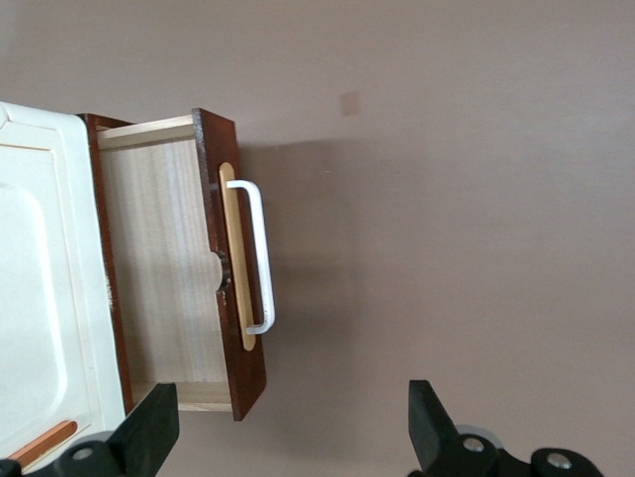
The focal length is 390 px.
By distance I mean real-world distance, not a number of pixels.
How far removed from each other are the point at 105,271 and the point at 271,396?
0.331 m

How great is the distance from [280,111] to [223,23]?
14.6 centimetres

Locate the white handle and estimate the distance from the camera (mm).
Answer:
(259, 254), 423 mm

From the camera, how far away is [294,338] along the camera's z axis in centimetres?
58.8

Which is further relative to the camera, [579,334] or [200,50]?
[200,50]

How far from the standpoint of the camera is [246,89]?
549 millimetres

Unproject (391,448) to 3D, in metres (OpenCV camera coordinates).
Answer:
(0.110, 0.310, 0.573)

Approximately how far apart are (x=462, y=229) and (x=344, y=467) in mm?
405

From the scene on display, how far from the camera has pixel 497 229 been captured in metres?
0.490

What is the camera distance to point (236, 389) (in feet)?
1.362

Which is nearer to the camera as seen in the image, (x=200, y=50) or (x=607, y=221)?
(x=607, y=221)

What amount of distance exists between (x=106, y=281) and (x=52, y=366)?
3.73 inches

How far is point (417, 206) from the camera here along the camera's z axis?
512mm

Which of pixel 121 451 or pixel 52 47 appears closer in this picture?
pixel 121 451

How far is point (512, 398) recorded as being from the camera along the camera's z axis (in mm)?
517

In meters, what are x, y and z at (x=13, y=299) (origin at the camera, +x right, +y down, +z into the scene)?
(-0.249, 0.050, 0.319)

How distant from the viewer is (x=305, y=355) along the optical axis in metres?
0.587

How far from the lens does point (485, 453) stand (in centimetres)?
9.8
